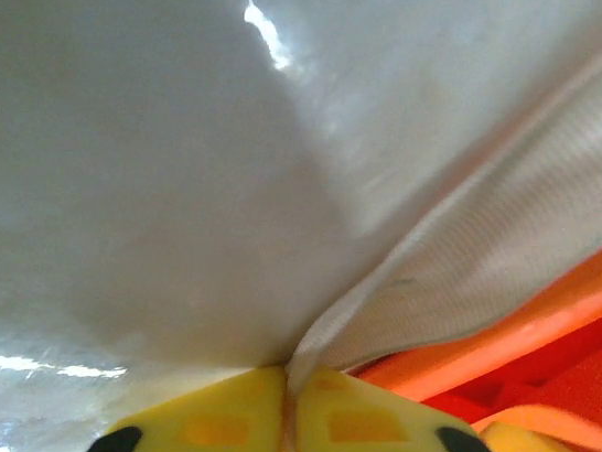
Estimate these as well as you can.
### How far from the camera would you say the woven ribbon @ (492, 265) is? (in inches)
3.4 in

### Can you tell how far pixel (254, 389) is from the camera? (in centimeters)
7.7 cm

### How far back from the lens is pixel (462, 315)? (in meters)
0.092 m

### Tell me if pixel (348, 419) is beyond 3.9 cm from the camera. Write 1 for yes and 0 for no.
1

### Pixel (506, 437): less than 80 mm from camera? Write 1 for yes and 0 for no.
0

